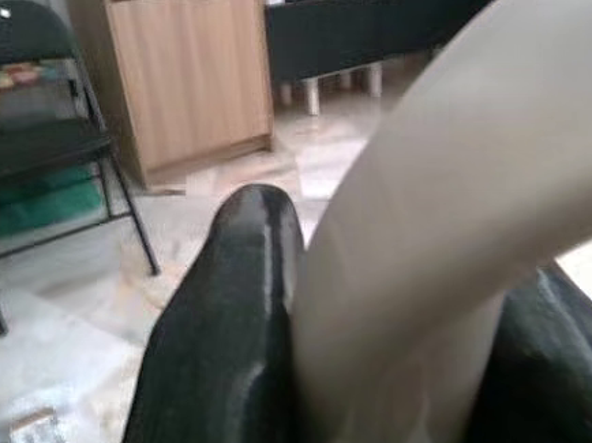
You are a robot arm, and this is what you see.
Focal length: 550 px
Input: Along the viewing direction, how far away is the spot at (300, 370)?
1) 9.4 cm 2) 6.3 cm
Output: 2)
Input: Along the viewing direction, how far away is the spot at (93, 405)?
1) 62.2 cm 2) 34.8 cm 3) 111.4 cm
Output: 3)
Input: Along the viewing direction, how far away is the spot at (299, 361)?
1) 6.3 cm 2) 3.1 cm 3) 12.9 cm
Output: 1)
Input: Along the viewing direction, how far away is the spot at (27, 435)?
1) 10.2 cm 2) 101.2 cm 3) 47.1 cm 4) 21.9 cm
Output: 2)
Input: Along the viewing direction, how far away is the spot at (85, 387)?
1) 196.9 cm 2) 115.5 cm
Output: 2)
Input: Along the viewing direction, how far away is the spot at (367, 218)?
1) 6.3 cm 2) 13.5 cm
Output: 1)
